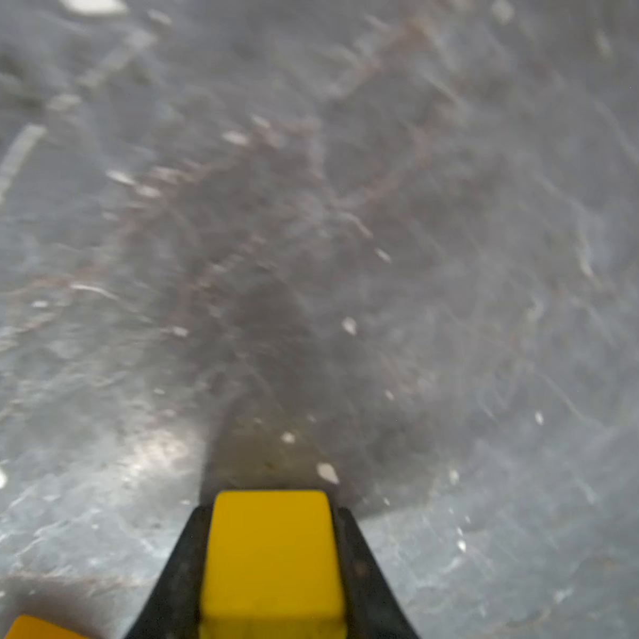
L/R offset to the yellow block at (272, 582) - Left: 0.2 cm.
